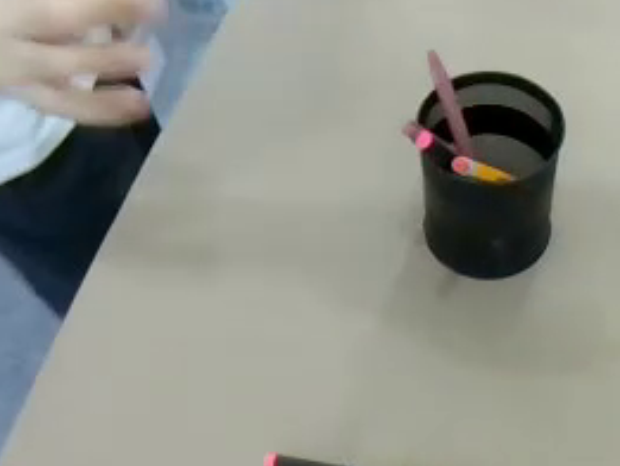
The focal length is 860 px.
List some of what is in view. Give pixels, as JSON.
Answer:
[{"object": "black mesh pen holder", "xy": [495, 198]}]

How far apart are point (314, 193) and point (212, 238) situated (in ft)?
0.25

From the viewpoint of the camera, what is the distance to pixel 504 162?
52.3cm

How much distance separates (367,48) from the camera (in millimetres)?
659

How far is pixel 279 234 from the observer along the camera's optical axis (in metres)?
0.58

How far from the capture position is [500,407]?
1.589 feet

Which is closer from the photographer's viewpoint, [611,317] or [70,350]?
[611,317]

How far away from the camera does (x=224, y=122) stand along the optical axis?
0.64 m

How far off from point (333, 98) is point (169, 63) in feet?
4.68

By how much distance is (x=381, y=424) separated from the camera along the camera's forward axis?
1.611 ft

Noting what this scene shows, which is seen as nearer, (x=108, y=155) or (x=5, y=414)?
(x=108, y=155)

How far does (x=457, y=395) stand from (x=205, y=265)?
190 millimetres

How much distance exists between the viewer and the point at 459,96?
0.51 metres

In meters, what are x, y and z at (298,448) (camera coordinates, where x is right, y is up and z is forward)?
(-0.007, -0.125, 0.492)

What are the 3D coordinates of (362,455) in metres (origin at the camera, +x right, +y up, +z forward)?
(0.030, -0.127, 0.483)

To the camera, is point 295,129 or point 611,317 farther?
point 295,129

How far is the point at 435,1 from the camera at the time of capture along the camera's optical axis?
679 millimetres

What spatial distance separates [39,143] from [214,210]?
0.27 m
